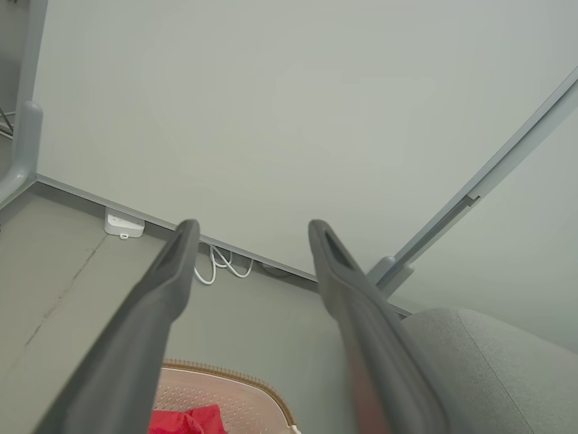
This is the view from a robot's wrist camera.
distance from camera to the point at (456, 182), in inches? Just the number.
29.6
distance from camera to the point at (439, 235), in inches? Just the number.
33.3
distance from camera to the point at (436, 55), in inches? Just the number.
22.6
distance from camera to the point at (464, 318), in inches? Just the number.
23.4
distance from camera to the point at (104, 165), in inches? Just the number.
24.5
distance from camera to the point at (442, 185), in inches? Just the number.
29.7
distance the point at (436, 55) and the point at (262, 351)
Measure in inches. Just the number.
28.5
Depth reading at the point at (262, 351), in inches? Just the number.
27.3
